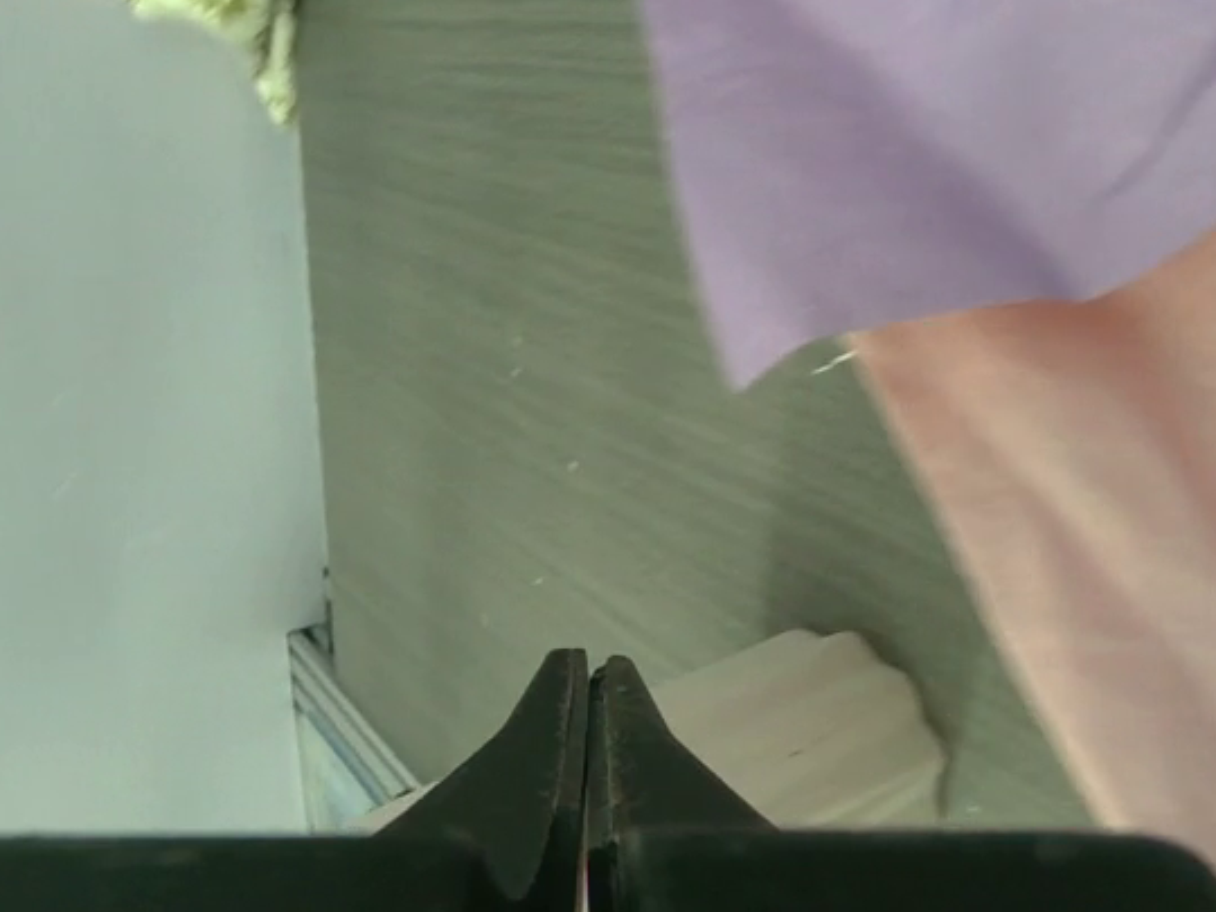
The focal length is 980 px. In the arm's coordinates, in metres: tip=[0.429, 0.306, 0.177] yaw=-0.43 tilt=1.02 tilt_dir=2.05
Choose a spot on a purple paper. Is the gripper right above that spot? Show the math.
Purple paper: pixel (951, 154)
Where the gripper would land: (1104, 496)
Error right in the picture: about -0.017 m
Error up in the picture: about 0.079 m
Picture right, in the arm's axes = (cos(yaw), sin(yaw)) = (cos(-0.43), sin(-0.43)) = (0.909, -0.417)
Picture up, in the arm's axes = (-sin(yaw), cos(yaw)) = (0.417, 0.909)
Move = error right * picture right + error up * picture up = -0.017 * (0.909, -0.417) + 0.079 * (0.417, 0.909) = (0.017, 0.079) m
New position = tip + move = (0.429, 0.306) + (0.017, 0.079) = (0.446, 0.385) m
Distance to move = sqrt(0.017^2 + 0.079^2) = 0.081 m
Lined up (within 0.02 m)? 0.081 >= 0.02, so no
